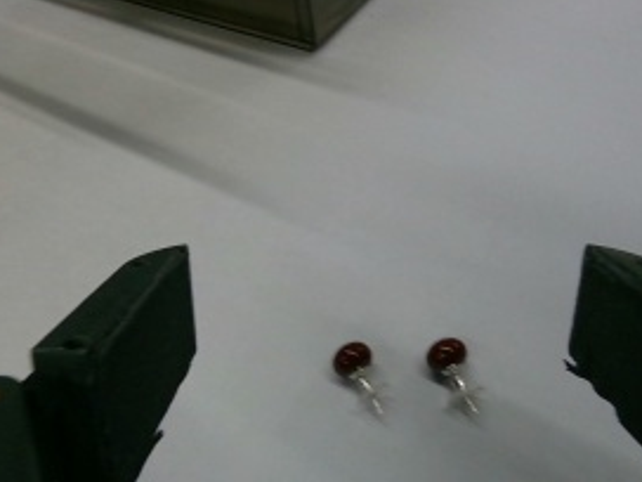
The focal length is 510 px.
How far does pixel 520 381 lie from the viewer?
137 mm

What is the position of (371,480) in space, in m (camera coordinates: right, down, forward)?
(0.013, 0.060, 0.127)

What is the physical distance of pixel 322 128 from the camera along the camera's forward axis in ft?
0.68

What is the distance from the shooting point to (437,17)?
24.8 cm

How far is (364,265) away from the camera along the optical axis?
0.544 ft

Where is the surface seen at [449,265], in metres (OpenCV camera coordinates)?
(0.041, 0.008, 0.162)

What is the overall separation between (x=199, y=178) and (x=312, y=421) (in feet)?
0.35

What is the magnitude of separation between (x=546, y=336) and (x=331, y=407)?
64mm

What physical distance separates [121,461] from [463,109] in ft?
0.59

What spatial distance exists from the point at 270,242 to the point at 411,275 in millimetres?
50

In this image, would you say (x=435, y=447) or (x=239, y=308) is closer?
(x=435, y=447)

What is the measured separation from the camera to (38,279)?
7.09 inches

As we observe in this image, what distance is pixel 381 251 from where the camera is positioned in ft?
0.55

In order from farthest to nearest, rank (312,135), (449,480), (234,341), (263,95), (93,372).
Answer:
1. (263,95)
2. (312,135)
3. (234,341)
4. (449,480)
5. (93,372)

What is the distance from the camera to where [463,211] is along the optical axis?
0.17 m

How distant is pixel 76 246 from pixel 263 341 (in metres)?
0.08

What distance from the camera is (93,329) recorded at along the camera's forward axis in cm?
6.8

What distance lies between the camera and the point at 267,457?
134 millimetres

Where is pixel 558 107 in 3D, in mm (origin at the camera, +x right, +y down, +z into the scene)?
(94, -53, 199)

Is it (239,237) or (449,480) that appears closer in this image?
(449,480)

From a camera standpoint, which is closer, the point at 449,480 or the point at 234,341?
the point at 449,480

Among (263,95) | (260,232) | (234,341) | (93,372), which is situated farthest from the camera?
(263,95)

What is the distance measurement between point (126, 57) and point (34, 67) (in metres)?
0.05
